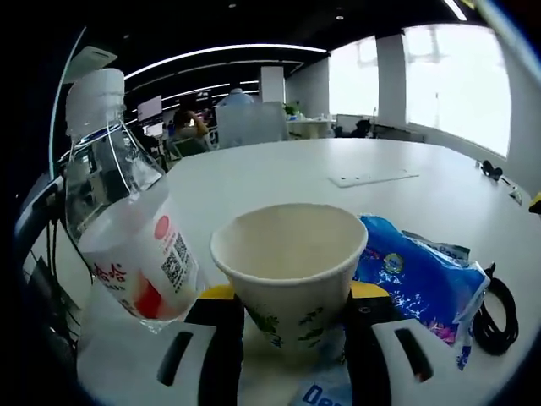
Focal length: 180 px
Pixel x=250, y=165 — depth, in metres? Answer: 0.494
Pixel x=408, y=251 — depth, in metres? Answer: 0.121
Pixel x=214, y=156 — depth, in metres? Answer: 0.661
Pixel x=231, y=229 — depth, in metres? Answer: 0.092
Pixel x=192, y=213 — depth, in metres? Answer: 0.275
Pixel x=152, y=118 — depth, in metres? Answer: 2.212
